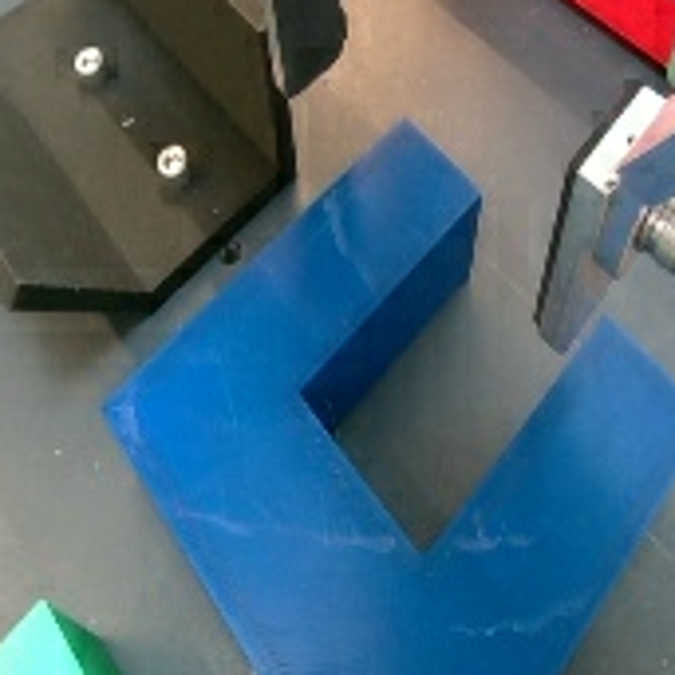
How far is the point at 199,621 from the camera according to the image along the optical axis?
0.16m

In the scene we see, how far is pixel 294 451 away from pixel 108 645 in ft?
0.20

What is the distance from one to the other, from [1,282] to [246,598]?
0.08m

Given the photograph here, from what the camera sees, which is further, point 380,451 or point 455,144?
point 455,144

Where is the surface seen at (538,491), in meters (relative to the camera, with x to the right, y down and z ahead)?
(0.044, 0.025, 0.131)

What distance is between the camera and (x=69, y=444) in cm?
17.7

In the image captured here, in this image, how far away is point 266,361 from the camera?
5.81 inches

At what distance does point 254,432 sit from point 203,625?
0.04m

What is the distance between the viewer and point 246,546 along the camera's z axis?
0.13 metres

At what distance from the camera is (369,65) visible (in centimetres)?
22.6

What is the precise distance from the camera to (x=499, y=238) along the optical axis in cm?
19.3

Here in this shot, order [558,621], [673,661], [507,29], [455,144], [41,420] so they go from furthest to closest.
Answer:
[507,29] > [455,144] > [41,420] > [673,661] > [558,621]

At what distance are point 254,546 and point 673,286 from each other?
0.14m

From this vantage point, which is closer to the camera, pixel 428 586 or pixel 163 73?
pixel 428 586

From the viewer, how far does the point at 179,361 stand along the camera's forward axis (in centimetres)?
14.9

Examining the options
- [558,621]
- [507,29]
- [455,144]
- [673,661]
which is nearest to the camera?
[558,621]

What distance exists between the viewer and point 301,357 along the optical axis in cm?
14.7

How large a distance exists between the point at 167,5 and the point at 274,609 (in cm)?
15.3

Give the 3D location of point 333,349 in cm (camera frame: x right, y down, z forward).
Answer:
(-0.1, 0.2, 14.8)

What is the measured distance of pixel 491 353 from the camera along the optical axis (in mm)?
178

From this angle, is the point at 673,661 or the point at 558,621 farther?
the point at 673,661

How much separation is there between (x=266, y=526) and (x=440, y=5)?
0.17 m

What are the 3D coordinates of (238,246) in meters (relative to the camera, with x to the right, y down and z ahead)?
(-0.031, -0.022, 0.199)
